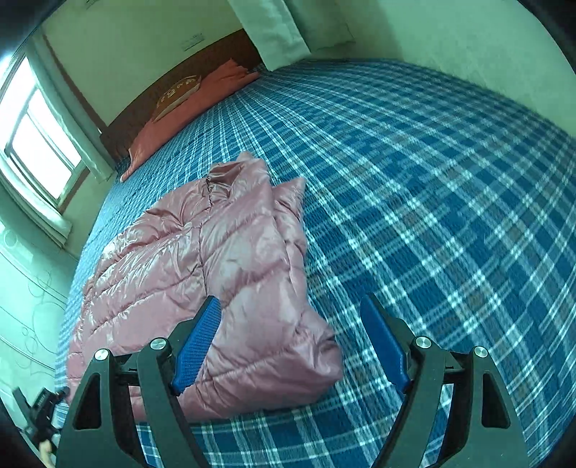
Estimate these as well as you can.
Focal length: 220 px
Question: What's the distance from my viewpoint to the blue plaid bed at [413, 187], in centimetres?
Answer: approx. 21.3 cm

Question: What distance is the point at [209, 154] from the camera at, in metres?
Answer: approx. 0.479 m

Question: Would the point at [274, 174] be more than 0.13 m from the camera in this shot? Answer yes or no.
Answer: yes

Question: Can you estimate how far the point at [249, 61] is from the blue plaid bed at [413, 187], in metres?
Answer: approx. 1.618 m

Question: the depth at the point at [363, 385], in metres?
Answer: approx. 0.137 m

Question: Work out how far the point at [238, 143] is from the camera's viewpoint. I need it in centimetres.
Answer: approx. 44.1 cm

